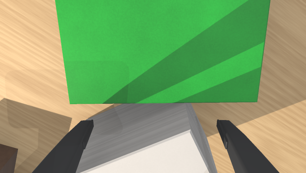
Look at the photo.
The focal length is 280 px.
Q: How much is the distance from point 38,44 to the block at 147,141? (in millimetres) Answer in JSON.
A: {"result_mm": 107}
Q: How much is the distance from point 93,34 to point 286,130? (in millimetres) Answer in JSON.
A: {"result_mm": 160}
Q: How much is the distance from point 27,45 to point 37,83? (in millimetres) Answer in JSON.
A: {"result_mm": 27}
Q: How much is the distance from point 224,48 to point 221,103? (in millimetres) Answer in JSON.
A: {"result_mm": 68}
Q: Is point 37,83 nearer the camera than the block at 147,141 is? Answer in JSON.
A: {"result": false}
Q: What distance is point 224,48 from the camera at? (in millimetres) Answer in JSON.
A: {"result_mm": 143}
